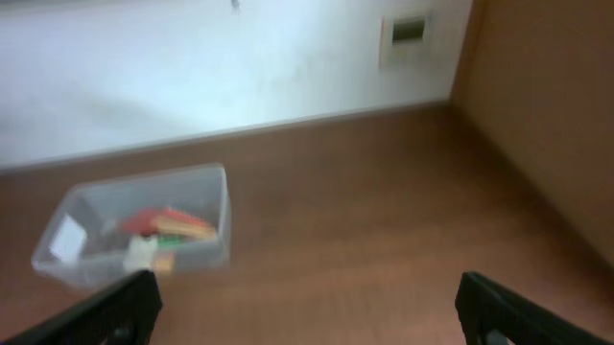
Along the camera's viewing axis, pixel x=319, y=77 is 84 centimeters out.
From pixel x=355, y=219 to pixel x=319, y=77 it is 41 centimeters.
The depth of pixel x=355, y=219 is 64 centimeters.
